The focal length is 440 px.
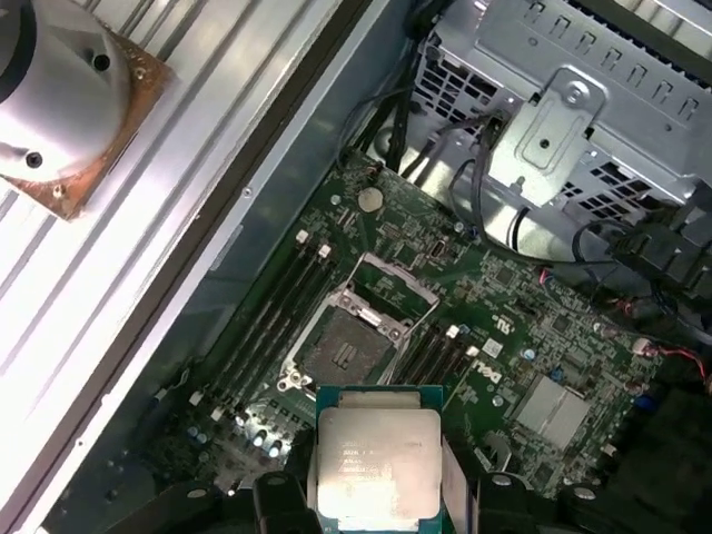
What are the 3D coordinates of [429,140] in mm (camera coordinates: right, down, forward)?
(64, -110, 370)

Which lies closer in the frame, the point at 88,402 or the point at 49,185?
the point at 88,402

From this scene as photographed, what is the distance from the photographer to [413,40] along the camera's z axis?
1.096 ft

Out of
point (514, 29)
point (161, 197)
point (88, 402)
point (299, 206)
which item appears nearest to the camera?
point (88, 402)

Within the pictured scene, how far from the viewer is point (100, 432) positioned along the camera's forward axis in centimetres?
20.1

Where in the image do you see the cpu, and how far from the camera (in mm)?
[374,467], 150 mm

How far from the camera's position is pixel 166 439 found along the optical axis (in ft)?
1.133

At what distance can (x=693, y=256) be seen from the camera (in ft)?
0.904

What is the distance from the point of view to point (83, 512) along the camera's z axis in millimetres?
237

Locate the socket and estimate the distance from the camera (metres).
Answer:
(353, 346), 0.347 metres

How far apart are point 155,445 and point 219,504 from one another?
0.286m

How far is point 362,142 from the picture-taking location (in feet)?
1.221

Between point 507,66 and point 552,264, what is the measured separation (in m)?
0.150

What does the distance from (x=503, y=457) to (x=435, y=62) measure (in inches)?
10.47

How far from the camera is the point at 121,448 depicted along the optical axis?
0.937 ft

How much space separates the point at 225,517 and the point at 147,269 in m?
0.318

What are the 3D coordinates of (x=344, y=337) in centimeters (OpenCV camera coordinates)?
(-0.7, 5.2, 34.7)

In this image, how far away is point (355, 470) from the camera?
0.150 metres

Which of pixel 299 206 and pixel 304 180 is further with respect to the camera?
pixel 299 206
